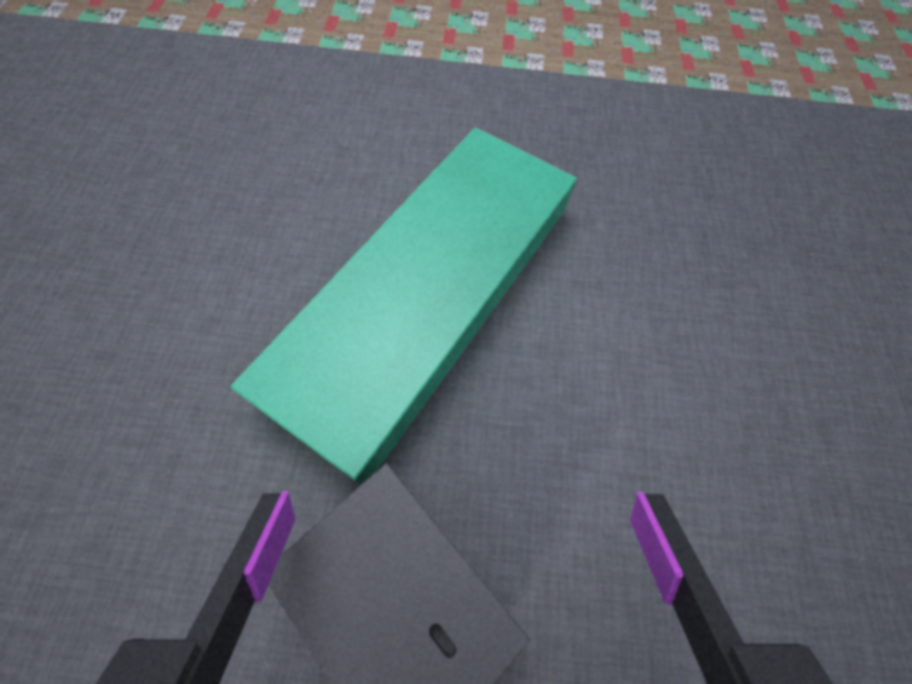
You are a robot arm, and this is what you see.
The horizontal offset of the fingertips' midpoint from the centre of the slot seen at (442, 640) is 1.6 inches.
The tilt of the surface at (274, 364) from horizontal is 0°.
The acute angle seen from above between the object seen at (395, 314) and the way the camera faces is 29°.
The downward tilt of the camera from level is 66°.
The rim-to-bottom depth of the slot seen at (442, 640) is 0.3 inches.
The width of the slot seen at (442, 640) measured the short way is 0.2 inches.
